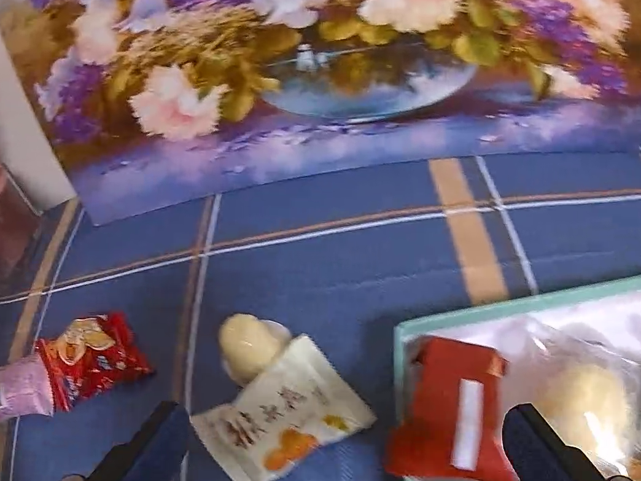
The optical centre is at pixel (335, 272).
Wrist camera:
1. What translation vector, in m, points from the camera to the flower painting? Axes: x right, y down, z forward.
(-0.012, -0.197, 0.215)
2. Roughly where is the red packet relative to the camera, in m? Use x right, y down, z forward for the axes and give x, y, z.
(0.047, 0.056, 0.152)
3. Report the vector from the camera to the pale jelly cup as three numbers in m, with axes x right, y down, z forward.
(-0.052, 0.026, 0.206)
